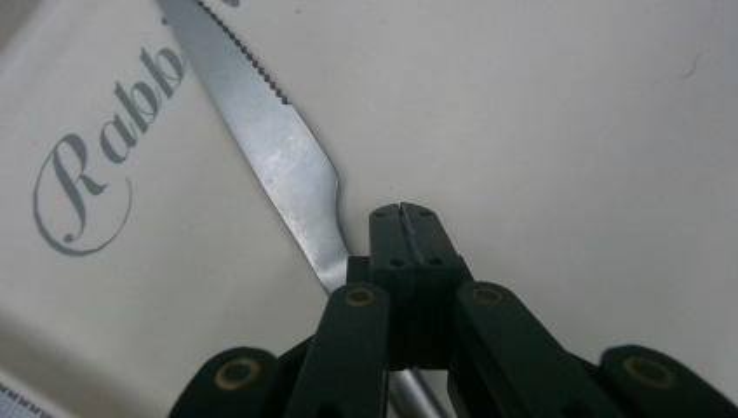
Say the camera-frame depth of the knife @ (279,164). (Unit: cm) 11.6 centimetres.
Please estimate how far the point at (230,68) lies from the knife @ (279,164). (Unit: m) 0.036 metres.
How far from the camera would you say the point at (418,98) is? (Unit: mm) 120 millimetres.
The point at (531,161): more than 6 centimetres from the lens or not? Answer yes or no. Yes.
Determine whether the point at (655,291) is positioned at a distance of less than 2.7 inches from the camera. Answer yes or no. No.
